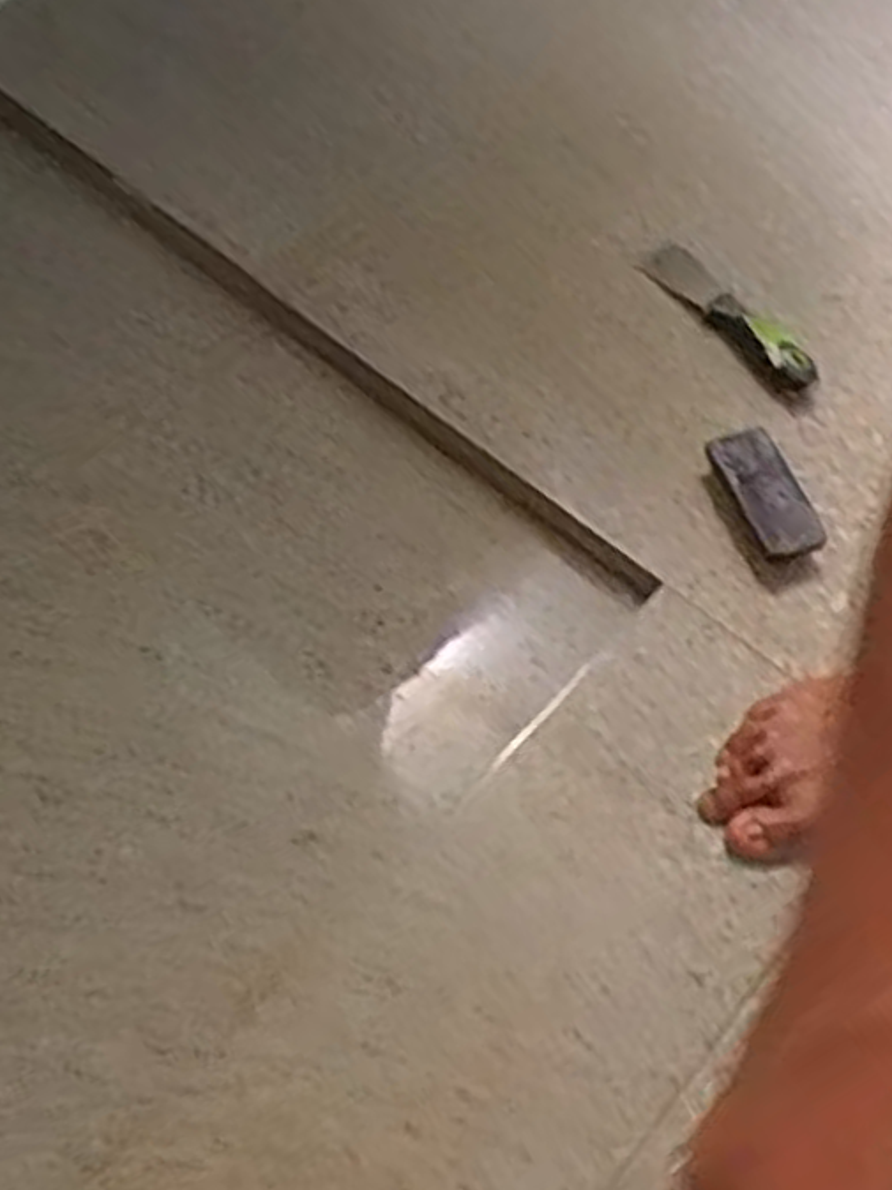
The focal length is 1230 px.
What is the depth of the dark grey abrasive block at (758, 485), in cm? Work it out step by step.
Endpoints: (730, 433), (803, 556)
Real span ≈ 10.3 cm
Span in pixels = √((803 − 730)² + (556 − 433)²) = 143 px
Distance from the camera = focal length × real span ÷ span in pixels = 1230 × 10.3 ÷ 143 = 88.6 cm
